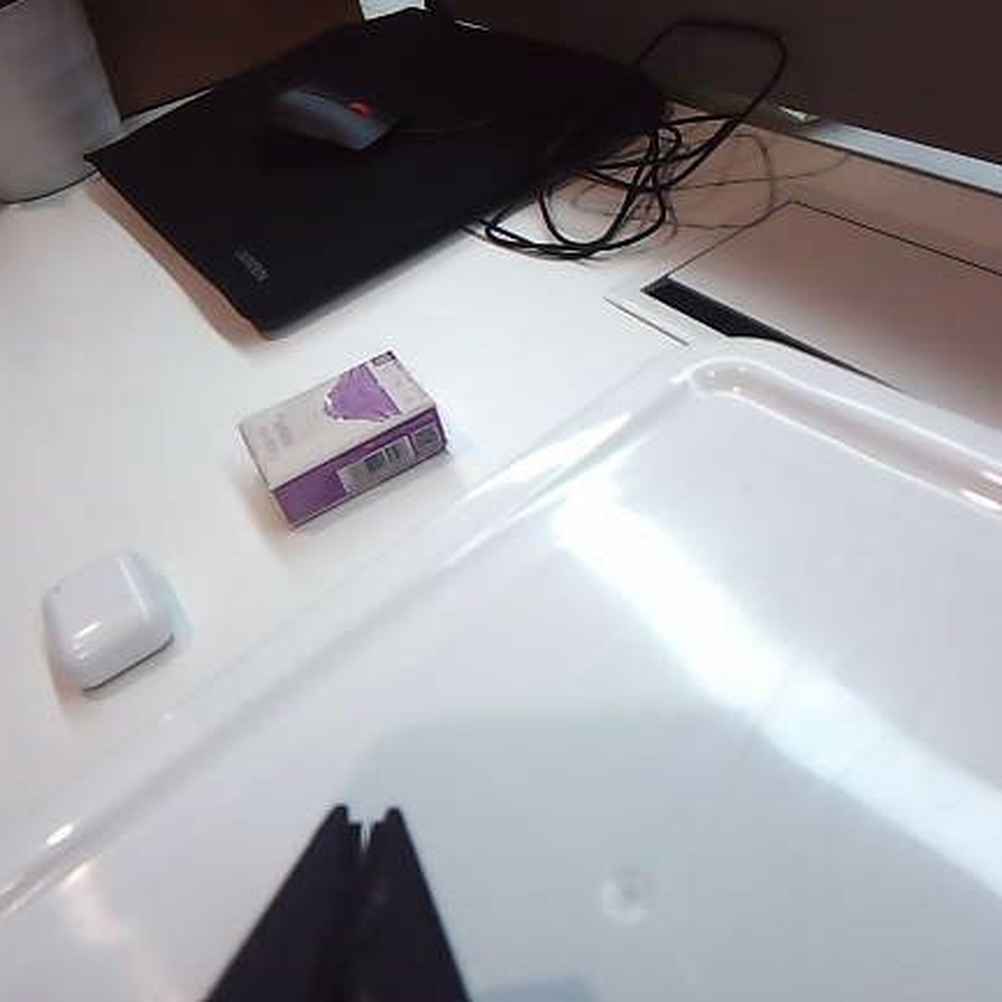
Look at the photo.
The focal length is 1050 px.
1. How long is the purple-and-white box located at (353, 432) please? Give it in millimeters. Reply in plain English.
Judging from the image, the purple-and-white box located at (353, 432) is about 74 millimetres long.
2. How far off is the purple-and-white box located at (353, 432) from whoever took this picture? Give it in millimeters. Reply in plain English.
Measured from the camera, the purple-and-white box located at (353, 432) is 427 millimetres away.
